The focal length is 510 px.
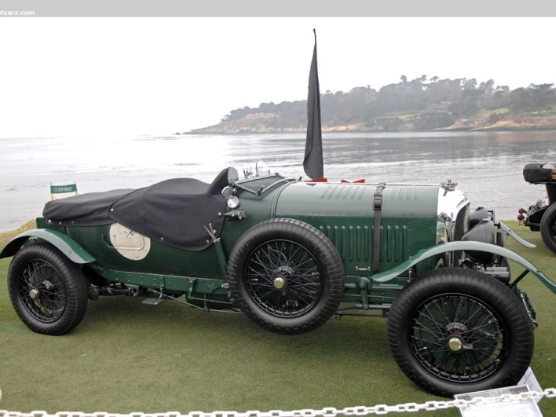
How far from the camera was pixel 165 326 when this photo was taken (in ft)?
15.8

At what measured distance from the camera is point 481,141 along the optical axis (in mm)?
48741

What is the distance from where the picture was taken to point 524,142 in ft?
143

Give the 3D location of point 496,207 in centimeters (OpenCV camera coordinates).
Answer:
(628, -2, 1482)

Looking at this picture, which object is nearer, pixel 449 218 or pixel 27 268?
pixel 449 218

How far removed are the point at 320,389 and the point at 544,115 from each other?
6185 centimetres

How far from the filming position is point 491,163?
27862 millimetres

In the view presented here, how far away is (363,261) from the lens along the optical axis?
13.4 ft

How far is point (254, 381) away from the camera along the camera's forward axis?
12.3 ft

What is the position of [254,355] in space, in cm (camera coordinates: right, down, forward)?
(-19, 120, 417)

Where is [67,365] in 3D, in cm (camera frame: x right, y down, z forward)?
(-167, 125, 404)

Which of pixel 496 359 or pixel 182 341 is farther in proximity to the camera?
pixel 182 341

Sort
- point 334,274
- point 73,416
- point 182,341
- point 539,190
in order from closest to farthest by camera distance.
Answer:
point 73,416 → point 334,274 → point 182,341 → point 539,190

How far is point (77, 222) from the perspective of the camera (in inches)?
187

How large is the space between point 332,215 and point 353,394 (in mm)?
1355

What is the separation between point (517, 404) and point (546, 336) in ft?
6.09

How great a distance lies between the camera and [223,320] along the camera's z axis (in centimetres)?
494

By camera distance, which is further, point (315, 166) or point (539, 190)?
point (539, 190)

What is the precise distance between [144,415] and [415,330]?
1884mm

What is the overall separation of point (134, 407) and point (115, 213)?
5.96ft

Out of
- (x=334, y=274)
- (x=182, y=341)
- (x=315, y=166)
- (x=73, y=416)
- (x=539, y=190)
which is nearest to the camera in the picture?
(x=73, y=416)

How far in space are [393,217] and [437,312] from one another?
0.80 m

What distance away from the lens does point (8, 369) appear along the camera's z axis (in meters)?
3.97
